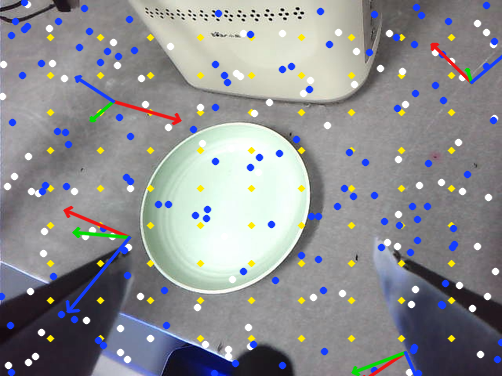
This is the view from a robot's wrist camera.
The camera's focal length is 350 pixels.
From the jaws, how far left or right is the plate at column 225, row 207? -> Left by 3.6 centimeters.
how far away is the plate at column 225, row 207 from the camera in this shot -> 41.0 centimeters.
